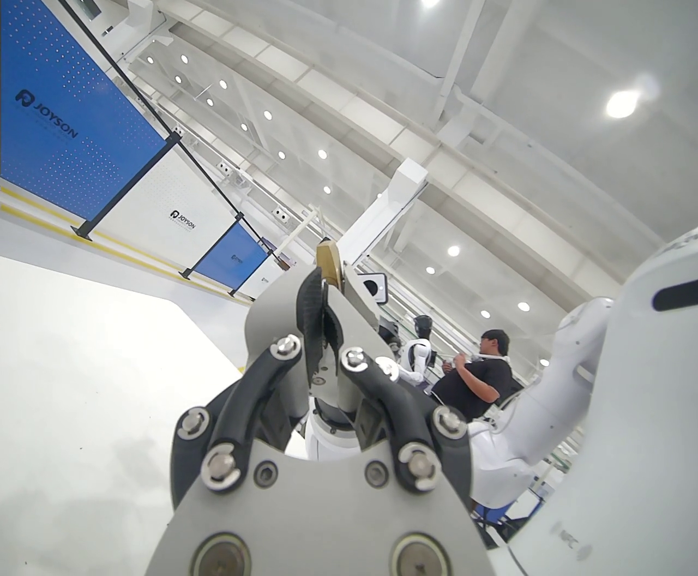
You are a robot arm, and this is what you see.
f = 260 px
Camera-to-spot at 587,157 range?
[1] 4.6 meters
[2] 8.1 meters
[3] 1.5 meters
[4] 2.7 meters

1

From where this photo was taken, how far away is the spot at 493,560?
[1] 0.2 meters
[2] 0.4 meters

1

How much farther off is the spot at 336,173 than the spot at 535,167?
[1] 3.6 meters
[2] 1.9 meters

2

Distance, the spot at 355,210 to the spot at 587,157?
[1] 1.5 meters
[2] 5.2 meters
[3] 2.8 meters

2

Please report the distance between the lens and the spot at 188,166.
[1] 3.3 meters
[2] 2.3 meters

2

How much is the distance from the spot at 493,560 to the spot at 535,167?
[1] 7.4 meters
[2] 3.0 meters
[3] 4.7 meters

1

